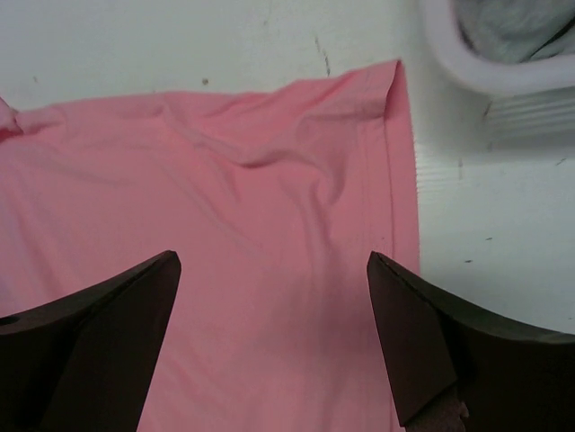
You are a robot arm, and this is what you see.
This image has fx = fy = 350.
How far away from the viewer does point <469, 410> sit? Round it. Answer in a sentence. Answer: Point <469, 410> sits 3 inches from the camera.
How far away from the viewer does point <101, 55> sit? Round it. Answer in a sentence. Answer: Point <101, 55> sits 14 inches from the camera.
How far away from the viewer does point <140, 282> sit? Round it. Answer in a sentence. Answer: Point <140, 282> sits 4 inches from the camera.
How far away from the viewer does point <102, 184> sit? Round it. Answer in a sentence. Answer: Point <102, 184> sits 14 inches from the camera.
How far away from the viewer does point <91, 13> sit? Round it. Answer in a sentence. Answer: Point <91, 13> sits 14 inches from the camera.
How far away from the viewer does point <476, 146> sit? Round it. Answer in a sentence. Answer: Point <476, 146> sits 10 inches from the camera.
